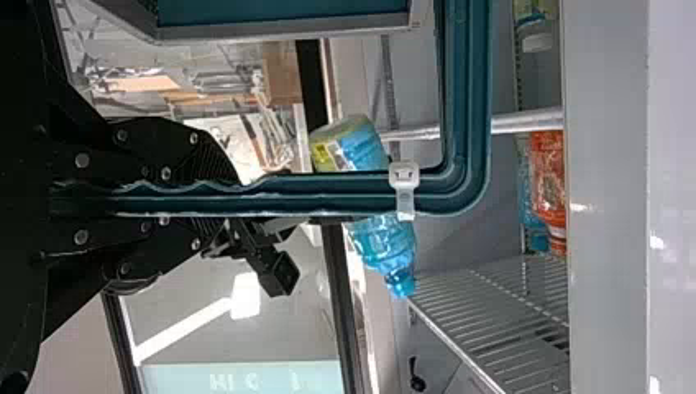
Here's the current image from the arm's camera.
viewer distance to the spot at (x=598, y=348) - 188 mm
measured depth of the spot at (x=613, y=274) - 174 mm
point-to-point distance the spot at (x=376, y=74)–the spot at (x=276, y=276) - 398 mm
